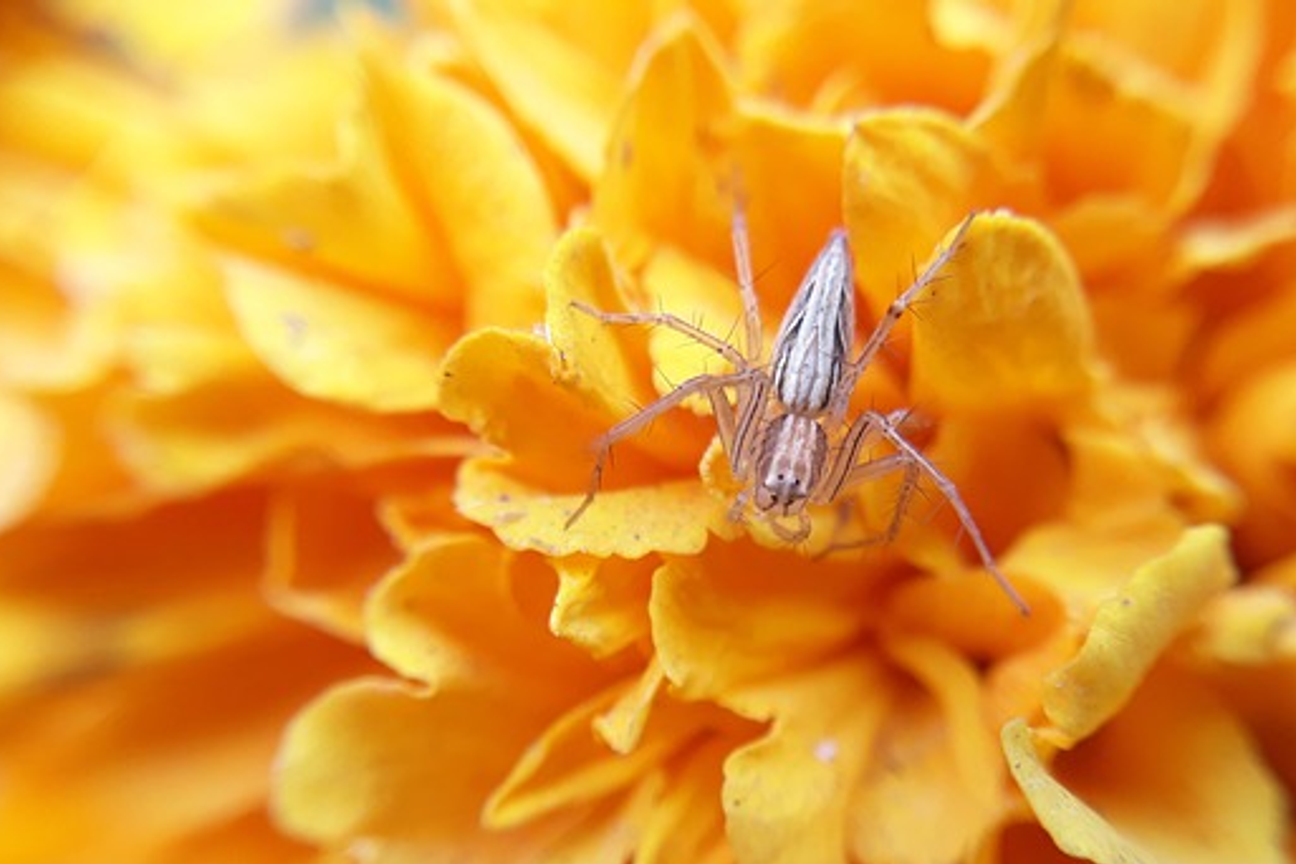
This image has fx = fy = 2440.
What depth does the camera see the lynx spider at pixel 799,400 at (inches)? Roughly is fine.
Approx. 3 inches

